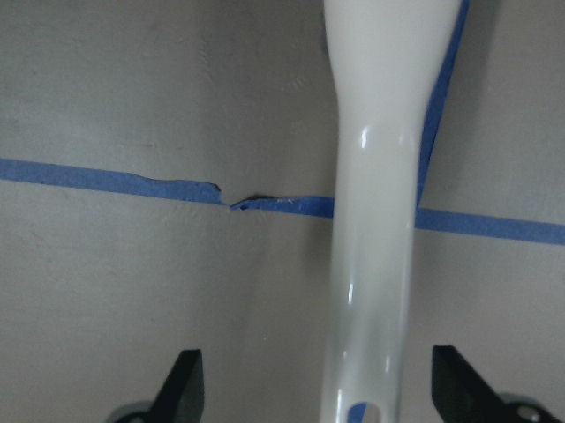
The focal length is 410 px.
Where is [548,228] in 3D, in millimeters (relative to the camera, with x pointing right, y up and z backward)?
(120, -7, -185)

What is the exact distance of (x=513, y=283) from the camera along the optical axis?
0.642ft

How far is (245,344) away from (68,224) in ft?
0.345

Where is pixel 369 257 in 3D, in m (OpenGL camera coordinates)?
(0.033, -0.017, -0.160)

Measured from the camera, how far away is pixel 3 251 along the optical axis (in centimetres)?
19.7

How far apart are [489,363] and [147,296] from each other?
0.590 ft

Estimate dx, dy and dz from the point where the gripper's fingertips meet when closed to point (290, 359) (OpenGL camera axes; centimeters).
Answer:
(-0.9, -2.0, -5.7)

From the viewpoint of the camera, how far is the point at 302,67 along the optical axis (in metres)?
0.162

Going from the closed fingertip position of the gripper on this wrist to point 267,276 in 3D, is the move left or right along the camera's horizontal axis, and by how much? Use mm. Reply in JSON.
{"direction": "left", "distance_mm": 20}

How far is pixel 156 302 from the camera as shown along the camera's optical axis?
0.675 feet

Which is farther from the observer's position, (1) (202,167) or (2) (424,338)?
(2) (424,338)

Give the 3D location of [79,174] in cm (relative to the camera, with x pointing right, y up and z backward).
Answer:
(-9.1, 1.7, -18.1)

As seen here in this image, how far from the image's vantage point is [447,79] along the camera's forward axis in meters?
0.161

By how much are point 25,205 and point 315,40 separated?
5.86 inches

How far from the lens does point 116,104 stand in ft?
0.557

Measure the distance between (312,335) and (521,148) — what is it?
0.130 meters

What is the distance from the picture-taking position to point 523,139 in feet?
0.558

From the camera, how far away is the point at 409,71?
0.445 ft

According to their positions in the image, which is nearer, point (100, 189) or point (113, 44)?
point (113, 44)

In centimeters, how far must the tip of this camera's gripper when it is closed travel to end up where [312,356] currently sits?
5.8

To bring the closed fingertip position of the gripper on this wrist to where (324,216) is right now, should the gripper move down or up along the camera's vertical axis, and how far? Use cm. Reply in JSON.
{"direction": "up", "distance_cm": 5.6}

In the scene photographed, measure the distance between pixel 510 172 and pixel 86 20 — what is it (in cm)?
18.4

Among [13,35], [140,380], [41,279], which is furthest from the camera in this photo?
[140,380]

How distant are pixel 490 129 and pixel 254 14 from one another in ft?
0.346

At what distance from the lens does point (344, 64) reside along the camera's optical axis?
5.54 inches

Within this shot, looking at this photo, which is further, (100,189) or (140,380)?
(140,380)

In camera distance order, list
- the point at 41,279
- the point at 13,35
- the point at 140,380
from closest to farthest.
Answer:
the point at 13,35 < the point at 41,279 < the point at 140,380
